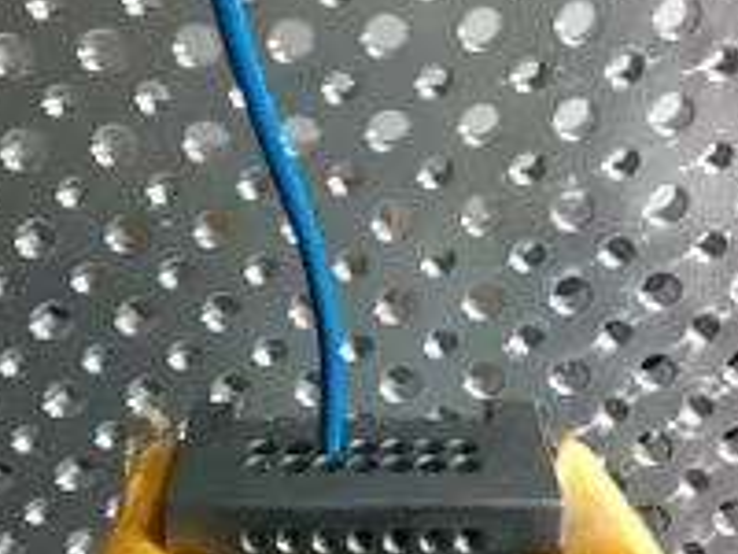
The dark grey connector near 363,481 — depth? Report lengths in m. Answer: 0.118
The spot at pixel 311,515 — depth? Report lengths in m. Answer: 0.114
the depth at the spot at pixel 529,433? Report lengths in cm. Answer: 12.5
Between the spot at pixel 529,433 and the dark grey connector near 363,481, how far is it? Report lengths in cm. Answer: 2.0
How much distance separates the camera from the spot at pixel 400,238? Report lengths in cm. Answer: 25.1
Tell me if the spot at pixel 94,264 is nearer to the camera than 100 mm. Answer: no
